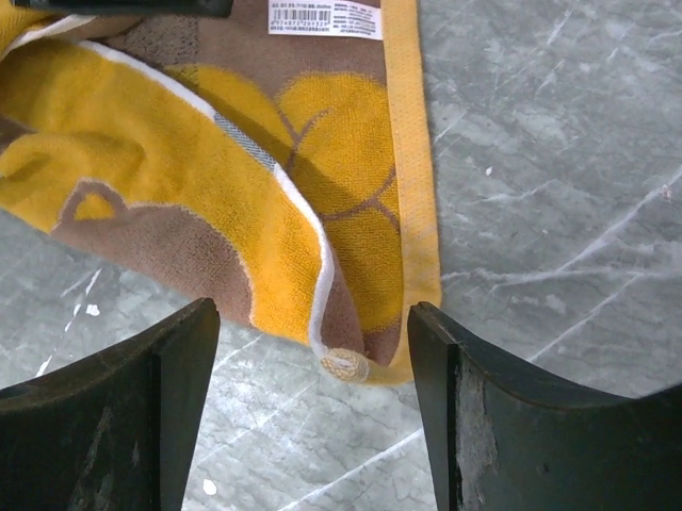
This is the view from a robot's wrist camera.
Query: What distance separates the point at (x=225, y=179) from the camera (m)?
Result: 0.224
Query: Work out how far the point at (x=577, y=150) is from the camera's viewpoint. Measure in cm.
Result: 19.3
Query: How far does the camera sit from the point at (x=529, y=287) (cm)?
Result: 19.4
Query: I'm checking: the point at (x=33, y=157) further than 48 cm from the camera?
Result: No
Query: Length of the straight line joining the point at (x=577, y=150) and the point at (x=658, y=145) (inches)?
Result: 1.2
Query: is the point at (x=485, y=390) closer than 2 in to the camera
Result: No
